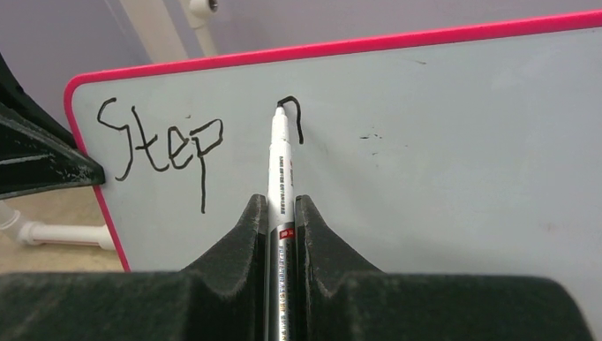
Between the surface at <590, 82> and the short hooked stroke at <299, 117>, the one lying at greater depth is the short hooked stroke at <299, 117>.
